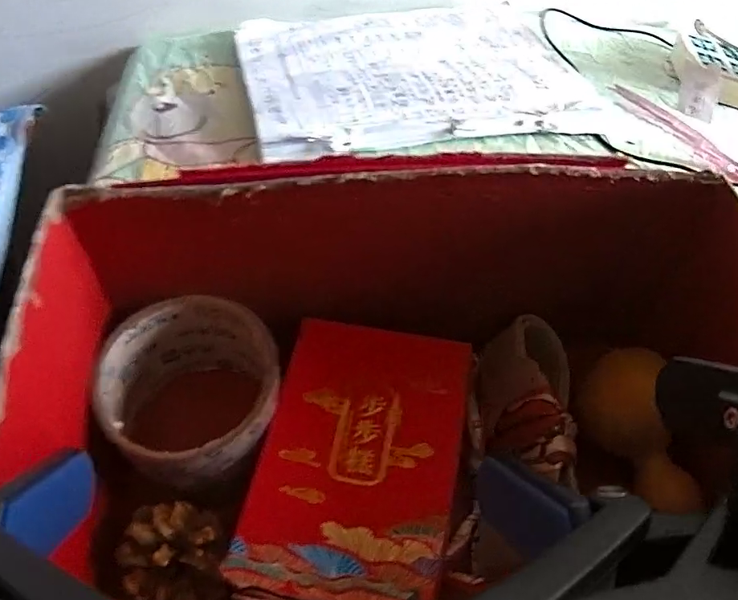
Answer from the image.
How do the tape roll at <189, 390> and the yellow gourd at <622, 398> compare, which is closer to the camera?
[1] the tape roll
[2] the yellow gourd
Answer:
[2] the yellow gourd
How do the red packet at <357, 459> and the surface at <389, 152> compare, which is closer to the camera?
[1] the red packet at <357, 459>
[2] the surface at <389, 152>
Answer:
[1] the red packet at <357, 459>
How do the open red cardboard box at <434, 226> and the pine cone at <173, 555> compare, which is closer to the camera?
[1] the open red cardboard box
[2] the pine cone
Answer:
[2] the pine cone
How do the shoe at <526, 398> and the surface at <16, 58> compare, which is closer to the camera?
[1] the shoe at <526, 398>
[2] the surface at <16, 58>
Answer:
[1] the shoe at <526, 398>
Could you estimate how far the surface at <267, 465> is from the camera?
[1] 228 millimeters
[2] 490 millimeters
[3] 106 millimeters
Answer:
[1] 228 millimeters
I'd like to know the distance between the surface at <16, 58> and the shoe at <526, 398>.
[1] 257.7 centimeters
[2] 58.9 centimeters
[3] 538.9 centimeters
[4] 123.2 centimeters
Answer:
[2] 58.9 centimeters
